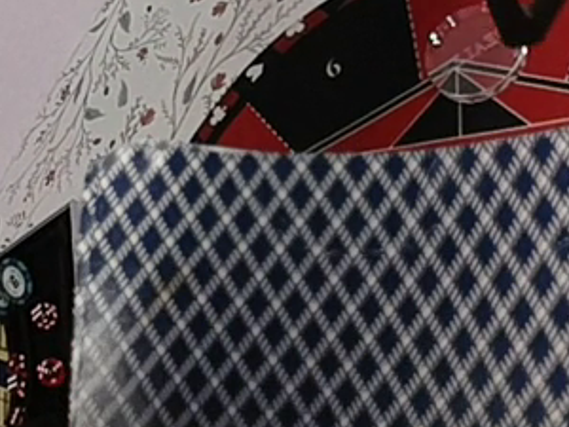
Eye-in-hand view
The camera sees the spot at pixel (29,382) at a depth of 462 millimetres.
The camera sees the spot at pixel (16,323) at a depth of 492 millimetres.
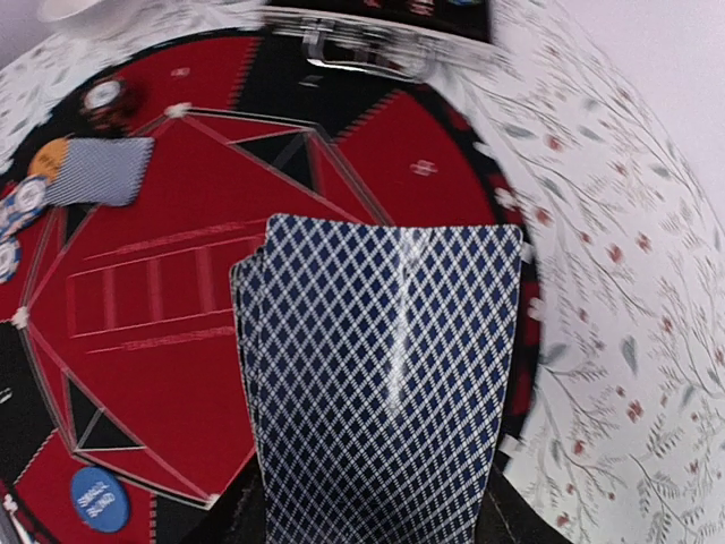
The camera sees the spot at pixel (309,466) at a depth of 74 millimetres.
The camera sees the spot at pixel (266,109) at a depth of 271 millimetres.
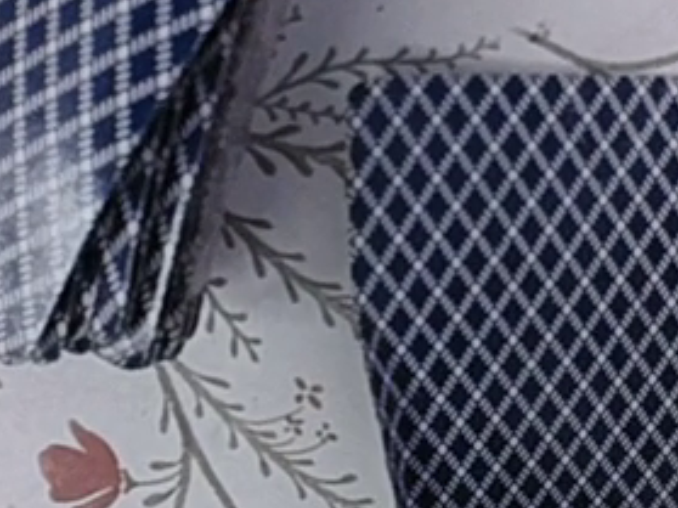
The camera sees the spot at pixel (351,489) at a depth of 97 millimetres.
The camera sees the spot at pixel (159,105) at a depth of 66 millimetres.
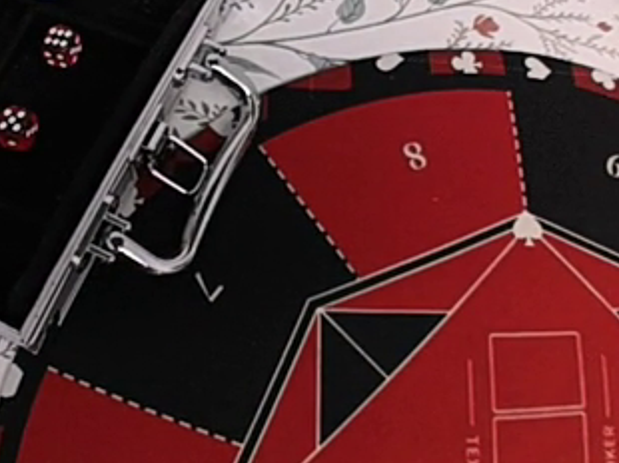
The camera sees the spot at pixel (464,412) at a depth of 282 millimetres.
The camera sees the spot at pixel (52,224) at a depth of 258 millimetres.
